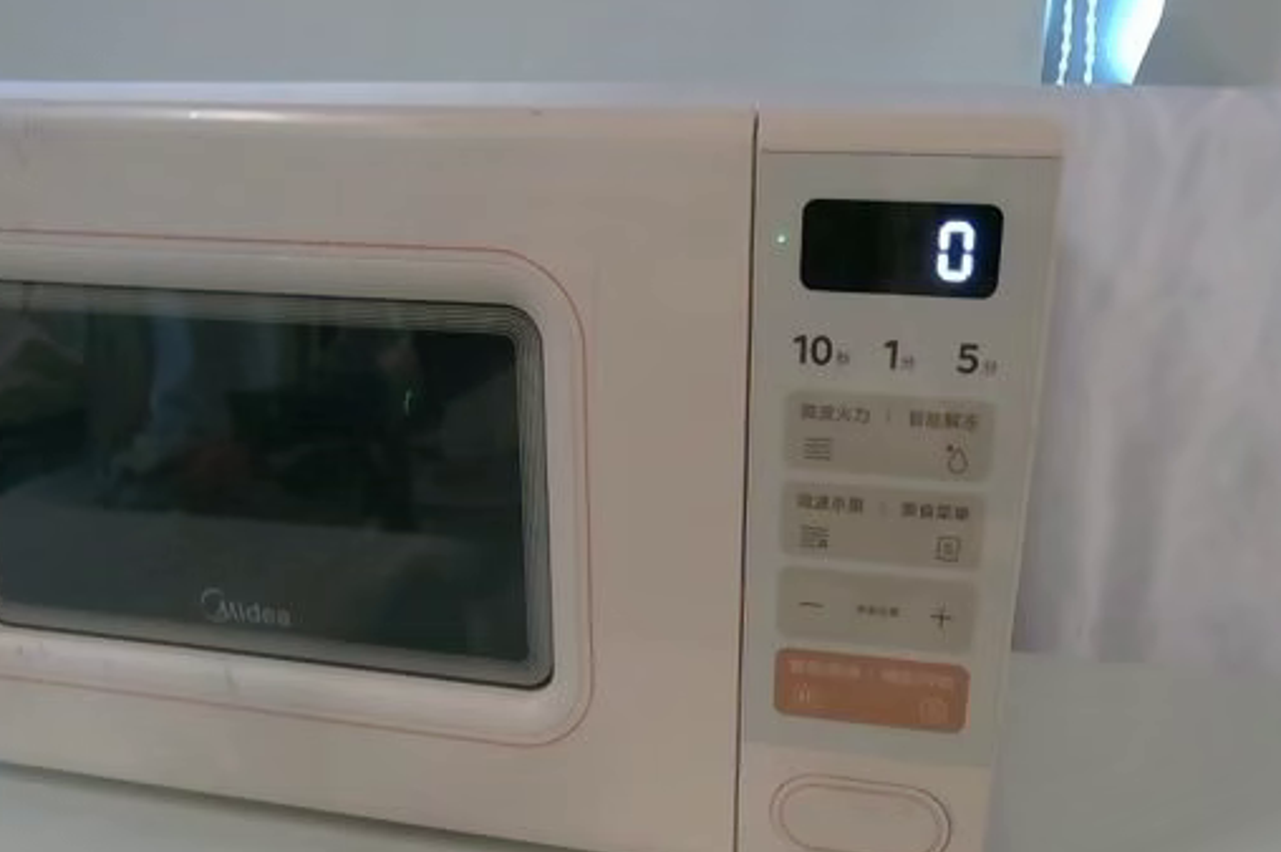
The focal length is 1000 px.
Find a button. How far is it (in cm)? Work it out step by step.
Position in the image: (846, 817)
Opposite edges: (772, 807), (949, 831)
Span in the image = √((949 - 772)² + (831 - 807)²) = 179 px
True span ≈ 5.7 cm
Depth = focal length · true span / span in the image = 1000 · 5.7 / 179 = 31.8 cm
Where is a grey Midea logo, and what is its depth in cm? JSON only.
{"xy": [223, 611], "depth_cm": 34.6}
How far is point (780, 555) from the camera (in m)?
0.30
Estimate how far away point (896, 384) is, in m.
0.27
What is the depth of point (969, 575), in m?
0.29
